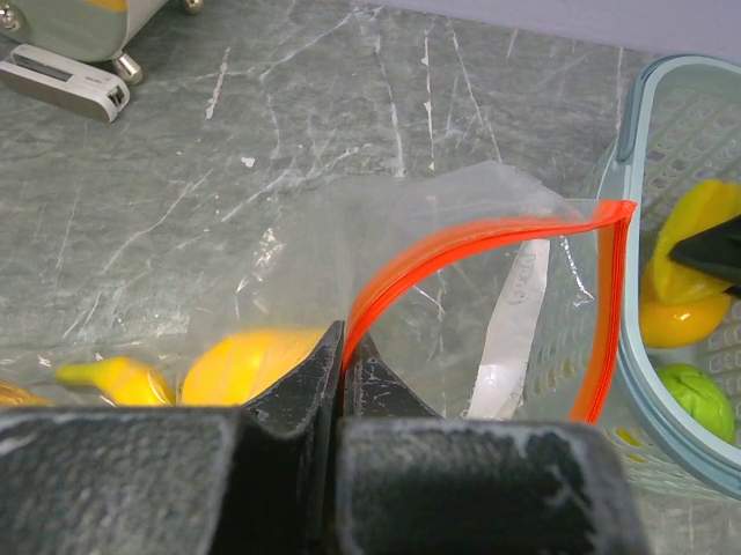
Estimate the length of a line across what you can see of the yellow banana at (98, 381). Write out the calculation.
Physical size ≈ 7.9 cm
Edges: (59, 381), (167, 381)
Size in the image = 167 - 59 = 108 px
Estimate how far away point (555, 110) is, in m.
0.525
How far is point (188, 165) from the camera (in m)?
0.412
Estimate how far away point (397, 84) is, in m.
0.501
